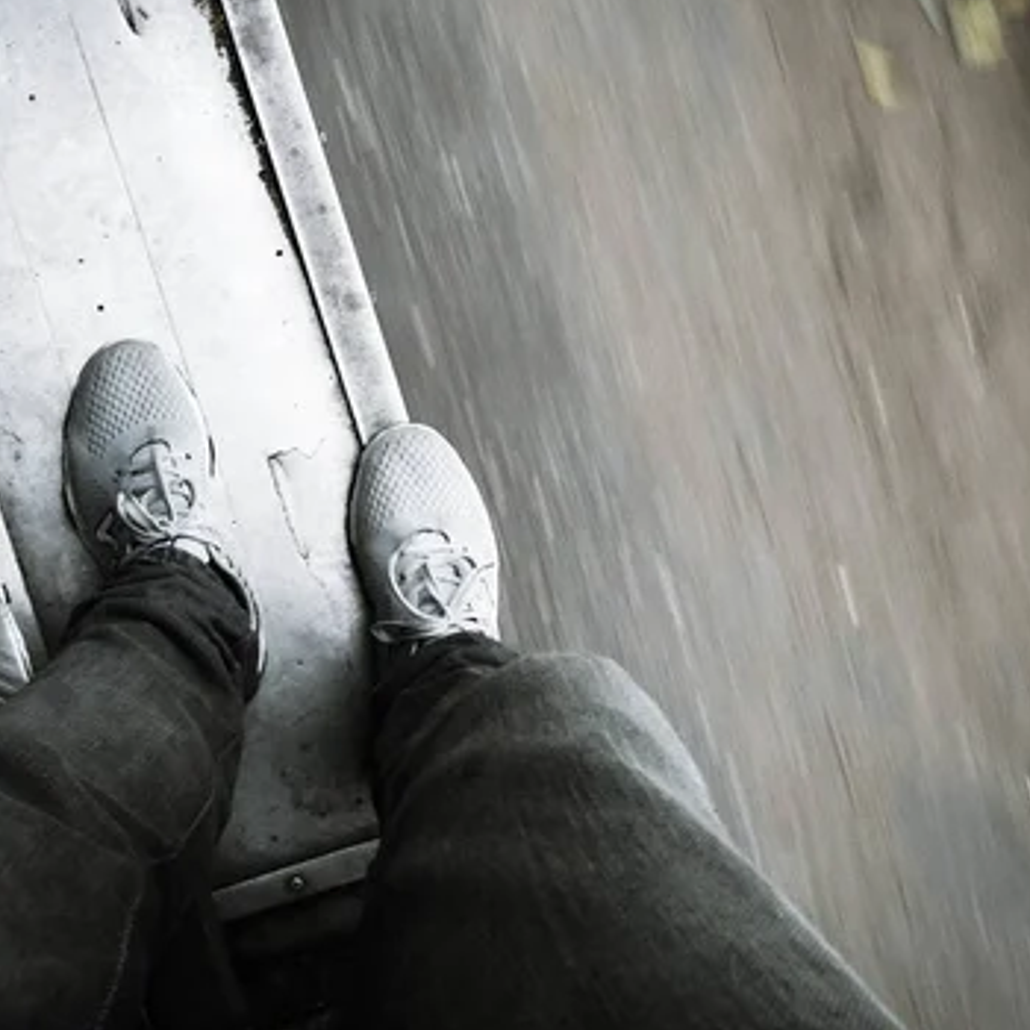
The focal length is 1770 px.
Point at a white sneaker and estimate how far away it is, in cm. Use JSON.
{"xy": [142, 463], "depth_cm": 130.7}
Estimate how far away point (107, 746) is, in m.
1.127
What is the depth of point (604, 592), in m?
1.420
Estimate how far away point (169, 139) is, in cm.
134.6
